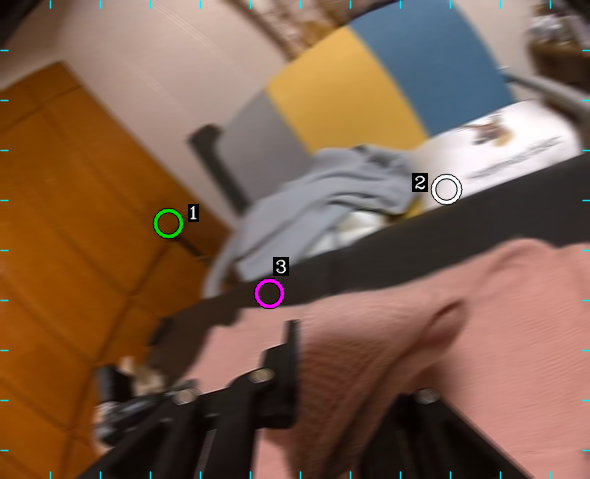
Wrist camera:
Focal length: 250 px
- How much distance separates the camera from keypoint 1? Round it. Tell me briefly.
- The camera is 128 centimetres from keypoint 1.
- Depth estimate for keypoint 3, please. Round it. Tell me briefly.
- About 44 centimetres from the camera.
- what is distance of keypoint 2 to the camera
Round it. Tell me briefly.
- 44 centimetres from the camera.
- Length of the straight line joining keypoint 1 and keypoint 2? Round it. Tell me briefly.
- It comes to 134 centimetres.
